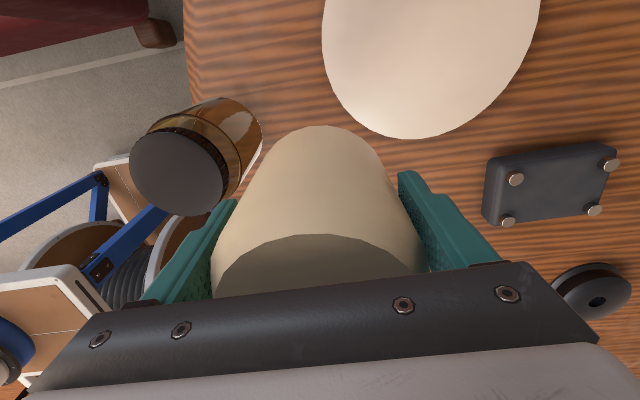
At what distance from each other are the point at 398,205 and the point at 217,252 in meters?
0.071

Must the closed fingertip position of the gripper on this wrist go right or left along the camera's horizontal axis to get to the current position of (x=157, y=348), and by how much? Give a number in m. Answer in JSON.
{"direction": "left", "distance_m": 0.034}

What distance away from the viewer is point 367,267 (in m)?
0.086

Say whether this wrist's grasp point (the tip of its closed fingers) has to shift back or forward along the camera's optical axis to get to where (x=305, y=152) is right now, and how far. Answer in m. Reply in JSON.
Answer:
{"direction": "back", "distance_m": 0.028}

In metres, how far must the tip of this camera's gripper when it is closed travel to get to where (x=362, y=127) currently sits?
0.196

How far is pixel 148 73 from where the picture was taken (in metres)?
1.016

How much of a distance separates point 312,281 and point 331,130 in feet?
0.322

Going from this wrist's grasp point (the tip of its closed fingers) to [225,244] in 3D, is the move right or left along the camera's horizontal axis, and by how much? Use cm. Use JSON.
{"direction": "left", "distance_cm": 3.2}

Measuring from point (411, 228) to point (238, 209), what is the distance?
0.065 metres

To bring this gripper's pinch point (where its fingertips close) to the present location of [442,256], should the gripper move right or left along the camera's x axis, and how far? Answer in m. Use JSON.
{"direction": "right", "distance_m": 0.042}

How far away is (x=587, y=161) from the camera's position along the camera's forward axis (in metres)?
0.305

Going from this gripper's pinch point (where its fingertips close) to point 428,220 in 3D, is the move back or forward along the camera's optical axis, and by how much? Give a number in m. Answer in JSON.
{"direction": "back", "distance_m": 0.051}

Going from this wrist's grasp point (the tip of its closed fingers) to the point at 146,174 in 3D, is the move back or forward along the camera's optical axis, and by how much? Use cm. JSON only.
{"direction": "forward", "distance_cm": 6.6}

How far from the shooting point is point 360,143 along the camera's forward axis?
0.156 metres

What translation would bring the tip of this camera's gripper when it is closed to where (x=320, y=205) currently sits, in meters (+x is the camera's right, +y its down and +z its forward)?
(0.002, 0.001, -0.067)

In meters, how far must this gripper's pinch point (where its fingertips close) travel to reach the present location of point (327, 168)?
0.049

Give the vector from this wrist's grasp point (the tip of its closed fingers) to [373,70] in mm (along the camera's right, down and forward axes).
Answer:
(57, -135, 126)

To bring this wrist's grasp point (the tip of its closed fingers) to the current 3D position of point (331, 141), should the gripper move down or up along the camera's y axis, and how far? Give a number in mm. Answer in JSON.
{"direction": "up", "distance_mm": 31}

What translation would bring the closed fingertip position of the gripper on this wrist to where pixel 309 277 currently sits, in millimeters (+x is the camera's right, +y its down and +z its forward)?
(-2, 25, -64)

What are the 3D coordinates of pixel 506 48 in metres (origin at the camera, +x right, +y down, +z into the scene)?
(0.186, -0.151, 0.267)
